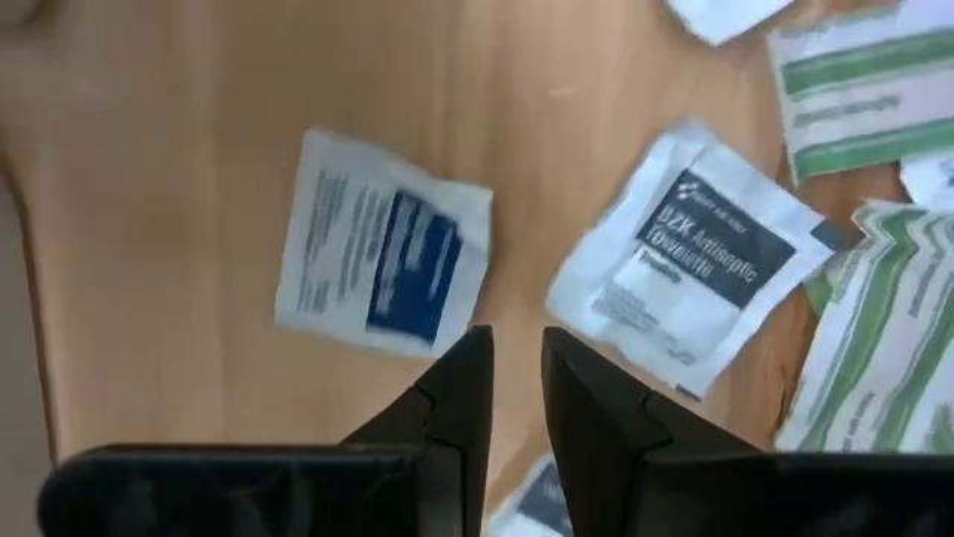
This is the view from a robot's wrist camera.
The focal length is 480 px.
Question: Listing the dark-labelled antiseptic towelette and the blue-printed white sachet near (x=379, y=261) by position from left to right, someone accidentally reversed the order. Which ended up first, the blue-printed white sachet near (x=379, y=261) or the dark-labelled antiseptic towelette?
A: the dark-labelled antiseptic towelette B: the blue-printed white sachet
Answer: A

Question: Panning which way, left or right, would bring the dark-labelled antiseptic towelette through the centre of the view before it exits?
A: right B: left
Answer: A

